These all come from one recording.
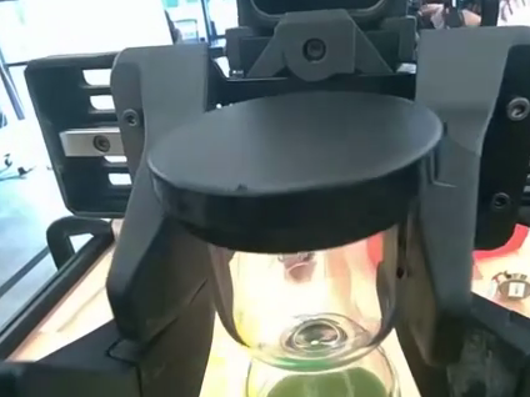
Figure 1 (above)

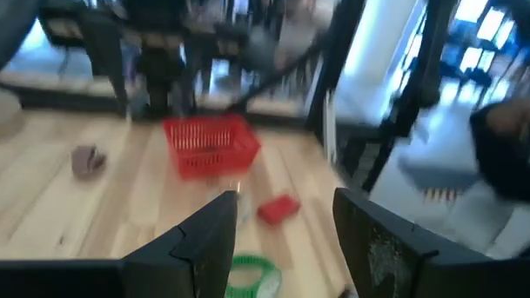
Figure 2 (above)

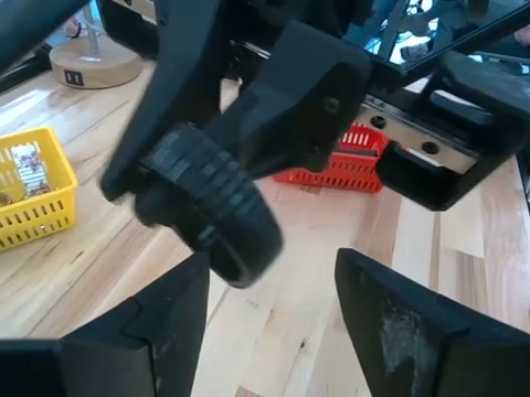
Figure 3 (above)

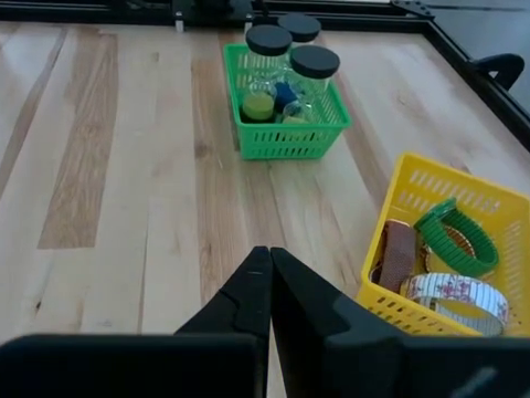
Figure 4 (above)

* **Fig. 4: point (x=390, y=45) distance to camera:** 0.598 m.
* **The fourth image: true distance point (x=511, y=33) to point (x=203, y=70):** 3.275 m.
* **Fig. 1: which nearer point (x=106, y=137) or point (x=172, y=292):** Point (x=172, y=292).
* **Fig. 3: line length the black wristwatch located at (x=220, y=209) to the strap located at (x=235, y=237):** 0.009 m.
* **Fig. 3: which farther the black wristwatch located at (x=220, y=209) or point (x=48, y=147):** Point (x=48, y=147).
